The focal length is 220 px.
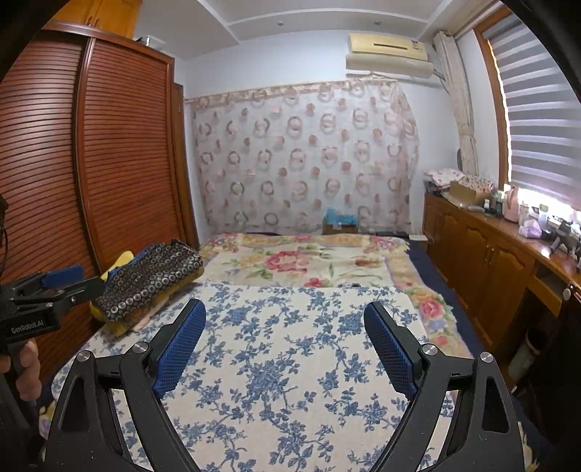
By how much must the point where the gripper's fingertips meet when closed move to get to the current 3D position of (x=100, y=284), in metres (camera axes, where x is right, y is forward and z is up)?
(-0.169, 0.018, -0.003)

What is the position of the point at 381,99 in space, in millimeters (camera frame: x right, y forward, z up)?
(912, 1664, 1338)

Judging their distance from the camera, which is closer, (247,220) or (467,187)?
(467,187)

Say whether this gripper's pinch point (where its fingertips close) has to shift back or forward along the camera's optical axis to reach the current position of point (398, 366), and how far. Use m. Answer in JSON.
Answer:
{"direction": "back", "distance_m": 0.059}

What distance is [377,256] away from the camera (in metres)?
1.229

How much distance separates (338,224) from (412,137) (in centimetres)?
115.2

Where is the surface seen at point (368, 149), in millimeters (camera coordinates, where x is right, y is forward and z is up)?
(780, 1881, 858)

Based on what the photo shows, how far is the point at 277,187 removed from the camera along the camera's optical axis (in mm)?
2162

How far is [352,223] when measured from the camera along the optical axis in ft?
6.536

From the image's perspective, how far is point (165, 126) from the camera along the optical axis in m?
1.143

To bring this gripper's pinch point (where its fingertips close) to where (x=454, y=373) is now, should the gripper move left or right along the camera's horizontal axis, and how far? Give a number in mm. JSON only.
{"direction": "right", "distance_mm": 61}

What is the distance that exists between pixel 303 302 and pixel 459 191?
1.669m

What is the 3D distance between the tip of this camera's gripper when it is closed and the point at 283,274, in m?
0.998

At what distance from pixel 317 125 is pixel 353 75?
2.169ft

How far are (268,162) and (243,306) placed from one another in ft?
6.121

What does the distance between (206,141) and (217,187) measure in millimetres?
523

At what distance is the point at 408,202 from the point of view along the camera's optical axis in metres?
1.953

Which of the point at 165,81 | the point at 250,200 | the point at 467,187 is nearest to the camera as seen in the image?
the point at 165,81

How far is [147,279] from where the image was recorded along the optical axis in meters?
0.425

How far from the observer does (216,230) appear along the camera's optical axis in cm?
242.7

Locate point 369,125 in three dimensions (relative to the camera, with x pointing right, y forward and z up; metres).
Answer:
(0.792, 1.793, 1.080)

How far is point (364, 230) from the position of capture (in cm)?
210.7

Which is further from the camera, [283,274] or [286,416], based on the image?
[283,274]

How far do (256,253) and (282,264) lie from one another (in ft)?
0.761

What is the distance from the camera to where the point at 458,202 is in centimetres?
132.9

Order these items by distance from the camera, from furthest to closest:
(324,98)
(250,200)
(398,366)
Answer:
(250,200), (324,98), (398,366)
